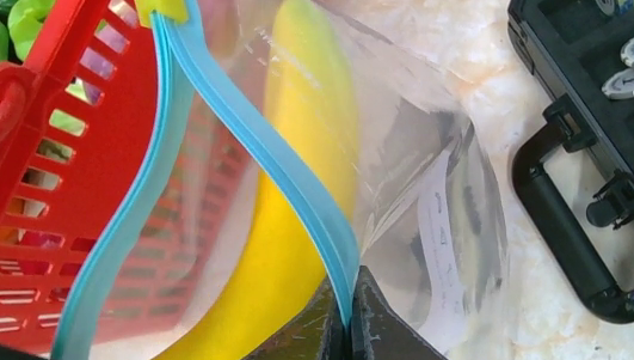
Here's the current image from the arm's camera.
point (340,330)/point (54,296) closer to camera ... point (340,330)
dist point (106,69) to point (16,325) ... 147 millimetres
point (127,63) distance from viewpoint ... 293 millimetres
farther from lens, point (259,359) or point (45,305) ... point (45,305)
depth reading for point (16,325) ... 291 millimetres
